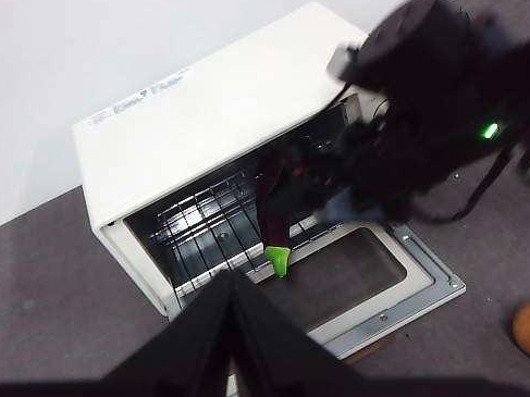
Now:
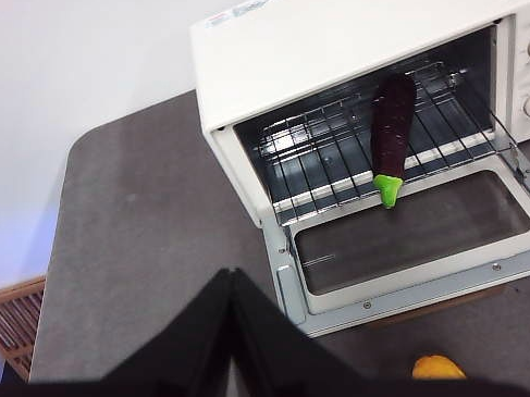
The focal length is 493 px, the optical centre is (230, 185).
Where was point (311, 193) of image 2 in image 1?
[210, 272]
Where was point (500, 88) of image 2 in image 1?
hidden
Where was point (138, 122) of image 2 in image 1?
[30, 223]
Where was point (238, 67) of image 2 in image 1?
[123, 162]
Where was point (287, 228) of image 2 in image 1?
hidden
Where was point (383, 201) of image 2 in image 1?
[276, 271]
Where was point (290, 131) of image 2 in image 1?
[183, 213]
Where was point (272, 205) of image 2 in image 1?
[174, 290]
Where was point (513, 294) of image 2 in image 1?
[403, 340]
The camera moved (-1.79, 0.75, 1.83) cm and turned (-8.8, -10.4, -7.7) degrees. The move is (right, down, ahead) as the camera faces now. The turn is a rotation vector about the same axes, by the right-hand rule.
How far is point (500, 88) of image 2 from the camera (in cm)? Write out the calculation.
In image 1: hidden, so can't triangulate
Depth: about 49.7 cm
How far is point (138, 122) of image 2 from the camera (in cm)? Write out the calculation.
In image 1: (30, 223)
Lens distortion: small
Without the rotation = (30, 223) rotated by (8.8, 10.4, 7.7) degrees = (129, 127)
Shift in x = 129 - 138 = -9 px, too small to triangulate
Depth: about 90.1 cm
